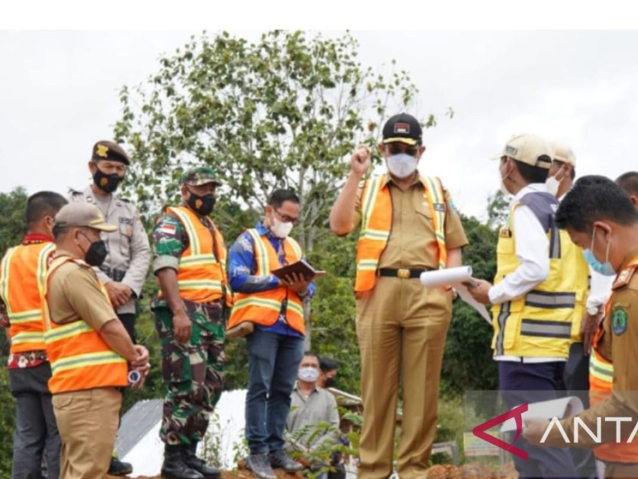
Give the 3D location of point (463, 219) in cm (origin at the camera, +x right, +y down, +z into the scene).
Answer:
(544, -76, 4064)

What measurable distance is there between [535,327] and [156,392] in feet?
90.5

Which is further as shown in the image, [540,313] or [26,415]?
[26,415]

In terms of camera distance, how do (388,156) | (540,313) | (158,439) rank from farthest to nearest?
(158,439), (388,156), (540,313)

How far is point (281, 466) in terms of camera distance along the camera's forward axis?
9084 mm

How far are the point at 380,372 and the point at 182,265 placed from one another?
6.47ft

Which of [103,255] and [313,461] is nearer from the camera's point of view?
[103,255]

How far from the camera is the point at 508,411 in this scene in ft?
19.4

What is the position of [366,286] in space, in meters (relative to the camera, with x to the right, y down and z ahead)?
(0.33, 0.33, 7.48)

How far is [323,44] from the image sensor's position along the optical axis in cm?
2527

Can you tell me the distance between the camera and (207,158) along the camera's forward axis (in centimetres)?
2456

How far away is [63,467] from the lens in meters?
6.94

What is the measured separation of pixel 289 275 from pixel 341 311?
1519cm

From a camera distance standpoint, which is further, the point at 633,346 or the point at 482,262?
the point at 482,262

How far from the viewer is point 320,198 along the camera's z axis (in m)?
24.8

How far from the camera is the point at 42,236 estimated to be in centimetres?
811

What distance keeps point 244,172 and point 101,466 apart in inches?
695

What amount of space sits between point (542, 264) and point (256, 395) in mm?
3306

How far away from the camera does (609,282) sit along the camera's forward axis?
255 inches

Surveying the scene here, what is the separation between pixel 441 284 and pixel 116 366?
2.12m

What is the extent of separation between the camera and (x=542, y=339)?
6326 millimetres

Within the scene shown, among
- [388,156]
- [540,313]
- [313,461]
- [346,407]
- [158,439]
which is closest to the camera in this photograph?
[540,313]

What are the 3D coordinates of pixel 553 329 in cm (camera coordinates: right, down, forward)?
(139, 53, 637)
